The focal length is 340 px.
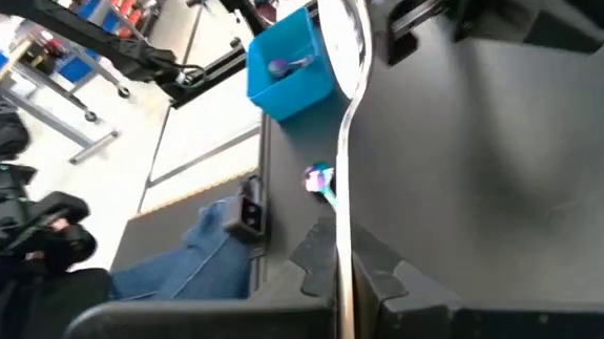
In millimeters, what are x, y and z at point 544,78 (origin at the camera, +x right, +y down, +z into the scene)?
(245, -92, 341)

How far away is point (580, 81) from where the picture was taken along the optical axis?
1.046ft

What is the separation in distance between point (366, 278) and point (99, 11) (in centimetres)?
440.6

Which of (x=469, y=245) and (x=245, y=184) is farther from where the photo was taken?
(x=245, y=184)

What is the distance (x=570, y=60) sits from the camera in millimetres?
336

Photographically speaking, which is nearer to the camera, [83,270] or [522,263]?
[522,263]

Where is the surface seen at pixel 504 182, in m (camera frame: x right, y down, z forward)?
(0.184, 0.011, 0.306)

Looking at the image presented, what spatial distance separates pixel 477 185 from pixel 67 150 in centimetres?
488.6

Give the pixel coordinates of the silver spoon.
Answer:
[344, 114]

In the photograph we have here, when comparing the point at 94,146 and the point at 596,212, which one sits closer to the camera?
the point at 596,212

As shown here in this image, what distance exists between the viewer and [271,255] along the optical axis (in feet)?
1.349

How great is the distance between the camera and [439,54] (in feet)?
1.458

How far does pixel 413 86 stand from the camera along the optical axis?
43.8 centimetres

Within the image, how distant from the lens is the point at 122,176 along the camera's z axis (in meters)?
3.028

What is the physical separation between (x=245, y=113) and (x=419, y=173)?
2.179m

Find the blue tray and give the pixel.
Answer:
(292, 64)

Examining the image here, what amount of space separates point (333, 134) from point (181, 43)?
3.719 meters

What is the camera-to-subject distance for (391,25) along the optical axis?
0.214 meters

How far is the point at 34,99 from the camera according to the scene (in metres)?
3.658
